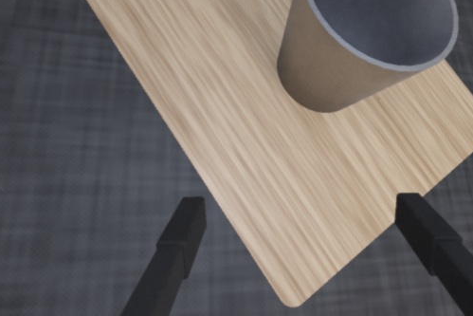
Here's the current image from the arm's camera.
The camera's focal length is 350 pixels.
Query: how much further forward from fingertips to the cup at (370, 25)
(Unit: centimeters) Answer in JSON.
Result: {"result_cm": 12.0}
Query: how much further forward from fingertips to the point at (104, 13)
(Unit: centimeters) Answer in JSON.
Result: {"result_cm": 10.1}
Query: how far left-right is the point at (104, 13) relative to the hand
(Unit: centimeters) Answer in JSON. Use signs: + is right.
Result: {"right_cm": -11.7}
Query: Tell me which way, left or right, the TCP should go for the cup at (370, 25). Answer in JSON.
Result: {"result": "right"}
